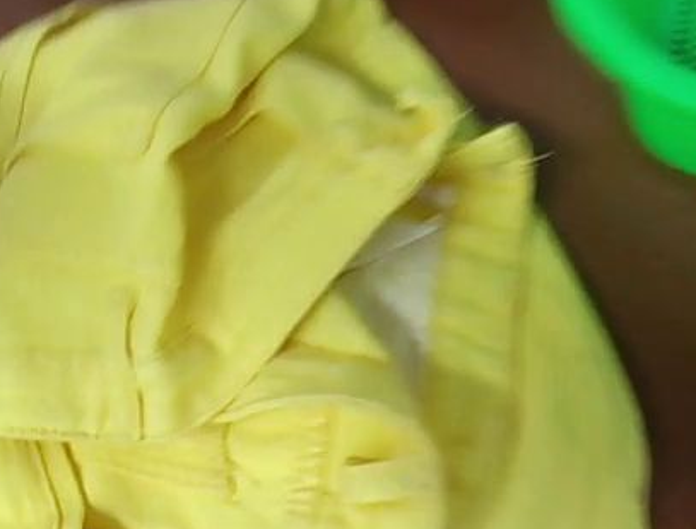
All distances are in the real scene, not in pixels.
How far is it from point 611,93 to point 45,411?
0.873 ft

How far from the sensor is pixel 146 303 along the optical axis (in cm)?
24.6

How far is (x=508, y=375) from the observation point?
24.6 cm

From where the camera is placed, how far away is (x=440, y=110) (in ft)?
0.849

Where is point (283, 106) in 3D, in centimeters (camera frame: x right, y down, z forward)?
(-2.5, -6.0, 27.1)

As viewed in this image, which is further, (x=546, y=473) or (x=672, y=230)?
(x=672, y=230)

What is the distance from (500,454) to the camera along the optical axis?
0.231 metres

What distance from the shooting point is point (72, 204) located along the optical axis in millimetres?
255

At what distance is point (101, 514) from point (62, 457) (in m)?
0.027

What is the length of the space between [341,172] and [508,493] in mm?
126

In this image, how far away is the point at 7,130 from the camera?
0.920 ft

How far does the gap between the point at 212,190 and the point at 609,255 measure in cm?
15.5

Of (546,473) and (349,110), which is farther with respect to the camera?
(349,110)

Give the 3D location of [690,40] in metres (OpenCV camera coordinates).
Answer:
(0.157, -0.100, 0.290)

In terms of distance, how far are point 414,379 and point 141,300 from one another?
100mm

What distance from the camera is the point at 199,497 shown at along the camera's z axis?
256mm

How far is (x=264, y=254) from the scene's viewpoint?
0.840 ft

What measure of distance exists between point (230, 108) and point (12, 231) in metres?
0.098

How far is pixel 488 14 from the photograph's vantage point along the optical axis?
32.7cm

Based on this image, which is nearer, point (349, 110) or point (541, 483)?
point (541, 483)

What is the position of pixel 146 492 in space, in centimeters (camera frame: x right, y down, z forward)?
(-7.7, 8.8, 26.0)
